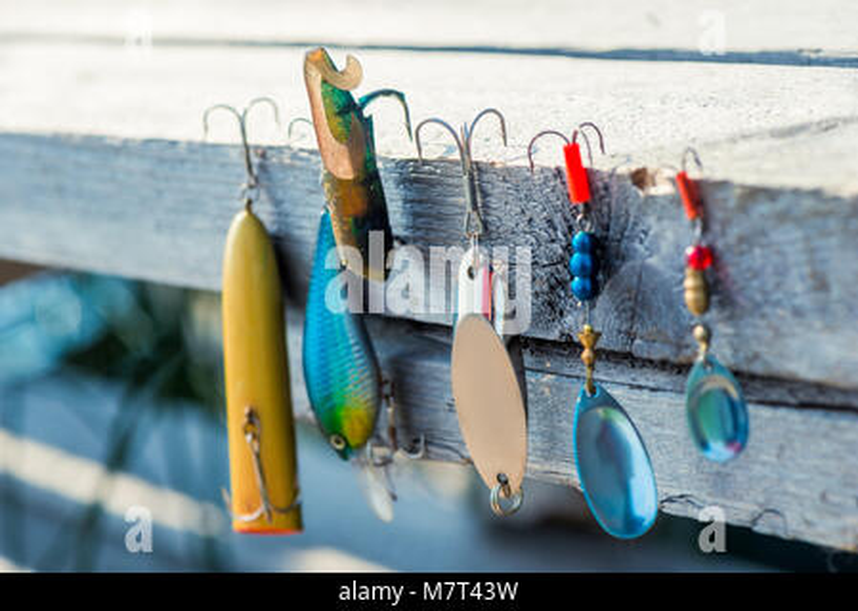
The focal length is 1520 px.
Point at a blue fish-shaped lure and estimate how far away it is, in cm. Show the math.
Location: (339, 356)
Opposite edges: (321, 214), (352, 453)
Size in pixels = √((352 − 321)² + (453 − 214)²) = 241 px
Actual size ≈ 6.7 cm
Distance from the camera = focal length × actual size ÷ size in pixels = 1520 × 6.7 ÷ 241 = 42.3 cm
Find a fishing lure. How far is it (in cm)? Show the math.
Location: (257, 369)
Opposite edges: (241, 113), (268, 533)
Size in pixels = √((268 − 241)² + (533 − 113)²) = 421 px
Actual size ≈ 11.9 cm
Distance from the camera = focal length × actual size ÷ size in pixels = 1520 × 11.9 ÷ 421 = 43.0 cm
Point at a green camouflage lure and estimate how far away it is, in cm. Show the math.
Location: (350, 163)
Opposite edges: (321, 48), (371, 279)
Size in pixels = √((371 − 321)² + (279 − 48)²) = 236 px
Actual size ≈ 6.1 cm
Distance from the camera = focal length × actual size ÷ size in pixels = 1520 × 6.1 ÷ 236 = 39.3 cm
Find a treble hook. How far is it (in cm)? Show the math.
Location: (467, 165)
Opposite edges: (463, 125), (474, 239)
Size in pixels = √((474 − 463)² + (239 − 125)²) = 115 px
Actual size ≈ 2.9 cm
Distance from the camera = focal length × actual size ÷ size in pixels = 1520 × 2.9 ÷ 115 = 38.3 cm
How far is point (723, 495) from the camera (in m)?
0.382
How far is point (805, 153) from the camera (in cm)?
35.9
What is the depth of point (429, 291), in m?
0.409
